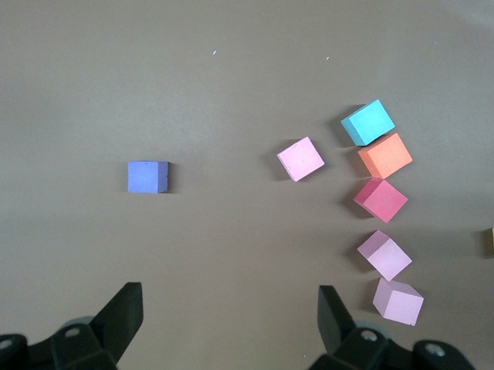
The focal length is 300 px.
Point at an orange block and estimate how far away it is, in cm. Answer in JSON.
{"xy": [387, 154], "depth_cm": 53.8}
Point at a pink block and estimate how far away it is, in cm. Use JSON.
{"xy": [301, 159], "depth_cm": 54.6}
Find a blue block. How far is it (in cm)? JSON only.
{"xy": [366, 125], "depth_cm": 53.4}
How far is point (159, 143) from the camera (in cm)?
61.5
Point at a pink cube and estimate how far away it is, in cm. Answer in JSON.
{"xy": [398, 302], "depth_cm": 56.7}
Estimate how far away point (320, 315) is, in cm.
14.7
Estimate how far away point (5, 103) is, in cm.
62.0
